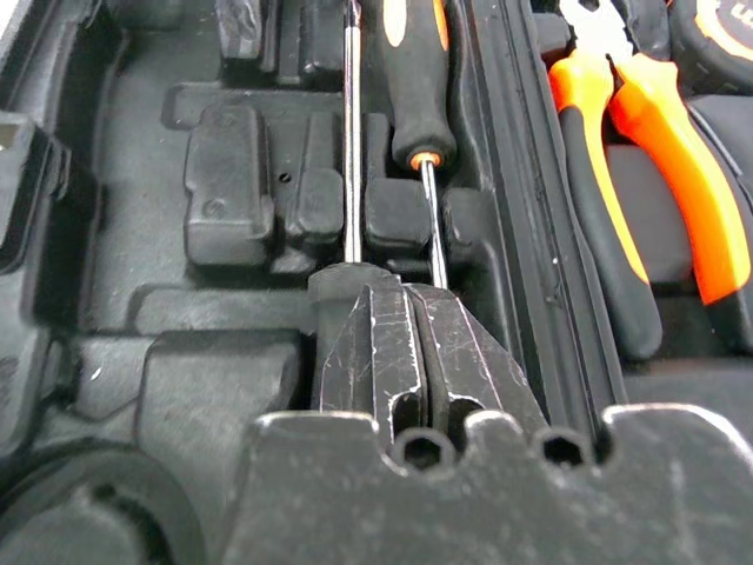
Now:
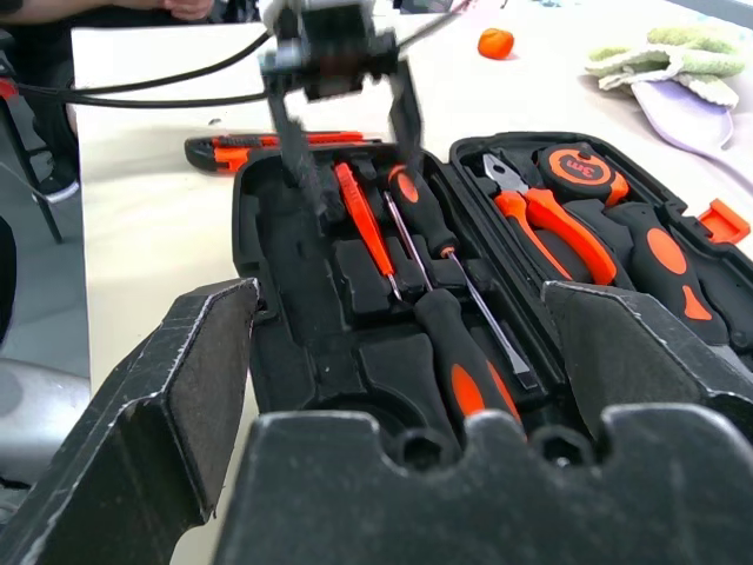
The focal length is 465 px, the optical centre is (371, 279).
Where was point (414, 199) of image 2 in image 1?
[397, 39]
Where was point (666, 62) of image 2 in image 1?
out of view
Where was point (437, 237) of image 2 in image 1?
[411, 128]
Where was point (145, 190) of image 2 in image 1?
out of view
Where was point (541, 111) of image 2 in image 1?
out of view
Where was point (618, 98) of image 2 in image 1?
out of view
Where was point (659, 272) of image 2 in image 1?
out of view
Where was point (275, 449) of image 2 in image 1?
on the gripper
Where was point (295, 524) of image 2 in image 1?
on the gripper
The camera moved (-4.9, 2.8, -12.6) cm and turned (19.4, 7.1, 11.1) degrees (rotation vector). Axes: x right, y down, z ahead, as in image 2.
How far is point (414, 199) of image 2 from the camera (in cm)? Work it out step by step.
Same point in image 1: (397, 39)
Lens distortion: small
Corrected for the turn = (397, 39) rotated by (-19.4, -7.1, -11.1) degrees = (312, 218)
Shift in x = 312 - 414 = -102 px
Pixels from centre = 312 - 371 = -59 px
Depth = (focal length · move right - pixels from centre · move ahead) / shift = (465 · (-4.9) - (-59) · (-12.6)) / (-102) = (-2278.5 - 743.4) / (-102) = -3021.9 / (-102) = 29.6 cm
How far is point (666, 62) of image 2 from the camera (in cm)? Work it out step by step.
Same point in image 1: out of view, so can't triangulate
Depth by eye ≈ 44.7 cm
